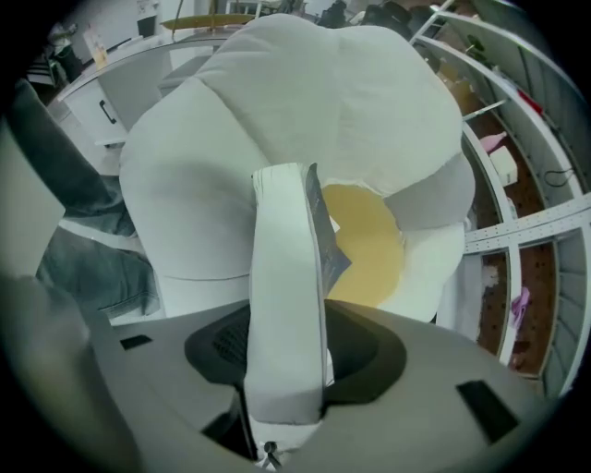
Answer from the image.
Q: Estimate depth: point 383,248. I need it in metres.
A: 0.361 metres.
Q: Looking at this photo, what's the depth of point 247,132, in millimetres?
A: 157 millimetres.
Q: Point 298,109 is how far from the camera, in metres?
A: 0.160 metres.
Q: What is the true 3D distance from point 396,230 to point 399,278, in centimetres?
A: 16.0 centimetres.
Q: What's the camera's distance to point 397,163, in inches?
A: 12.0 inches.
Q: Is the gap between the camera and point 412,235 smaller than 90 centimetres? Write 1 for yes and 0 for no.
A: 1
